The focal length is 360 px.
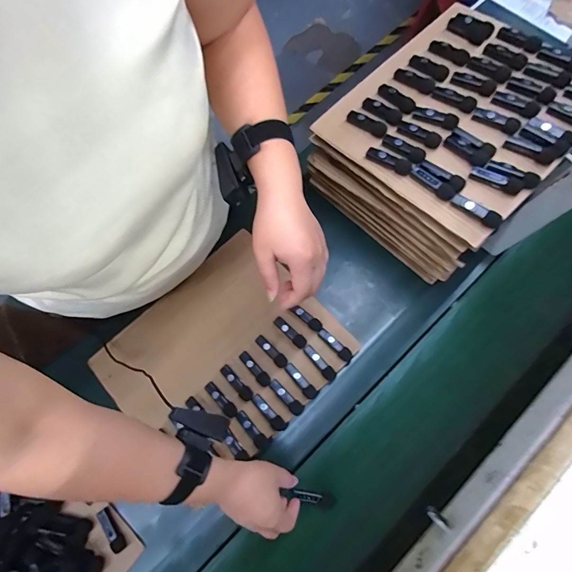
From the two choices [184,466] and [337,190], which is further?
[337,190]

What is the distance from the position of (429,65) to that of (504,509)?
23.86 inches

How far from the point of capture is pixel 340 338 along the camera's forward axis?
1.878 ft

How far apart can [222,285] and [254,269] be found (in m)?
0.062

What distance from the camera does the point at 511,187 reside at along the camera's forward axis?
0.465 metres

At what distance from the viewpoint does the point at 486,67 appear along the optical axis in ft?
1.758

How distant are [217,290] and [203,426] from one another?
0.242 meters

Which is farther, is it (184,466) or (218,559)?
(218,559)

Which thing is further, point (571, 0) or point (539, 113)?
point (571, 0)

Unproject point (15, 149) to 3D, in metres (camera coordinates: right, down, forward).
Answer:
(-0.147, -0.074, 0.193)

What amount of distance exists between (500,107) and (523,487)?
541 mm

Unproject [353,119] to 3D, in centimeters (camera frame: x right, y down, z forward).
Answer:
(10.1, -24.9, 53.2)

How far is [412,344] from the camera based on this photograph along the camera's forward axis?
0.589 metres

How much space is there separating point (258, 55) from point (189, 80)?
15.7 centimetres

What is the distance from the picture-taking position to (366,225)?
2.081ft

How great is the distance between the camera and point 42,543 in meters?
0.506

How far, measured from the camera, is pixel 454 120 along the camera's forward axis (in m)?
0.503

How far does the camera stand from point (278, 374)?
1.845 ft

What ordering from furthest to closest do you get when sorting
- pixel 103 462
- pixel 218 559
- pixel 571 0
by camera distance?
1. pixel 571 0
2. pixel 218 559
3. pixel 103 462

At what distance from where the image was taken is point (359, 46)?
1673 millimetres

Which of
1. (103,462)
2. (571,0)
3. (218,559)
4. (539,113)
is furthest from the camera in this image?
(571,0)

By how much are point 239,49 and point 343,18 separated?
175.5 cm

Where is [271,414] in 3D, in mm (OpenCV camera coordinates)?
(-23, 196, 545)
